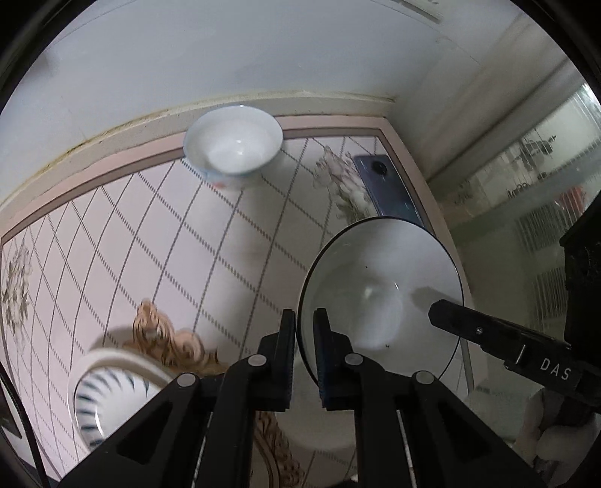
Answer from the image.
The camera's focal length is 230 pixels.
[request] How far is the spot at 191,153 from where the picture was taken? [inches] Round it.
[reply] 10 in
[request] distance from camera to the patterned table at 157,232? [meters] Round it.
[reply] 0.26 m
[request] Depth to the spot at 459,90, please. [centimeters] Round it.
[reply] 26 cm
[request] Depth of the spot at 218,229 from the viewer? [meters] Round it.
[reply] 0.28 m
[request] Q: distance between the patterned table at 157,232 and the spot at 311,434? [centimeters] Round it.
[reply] 33 cm
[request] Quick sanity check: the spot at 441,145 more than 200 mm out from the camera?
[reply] yes
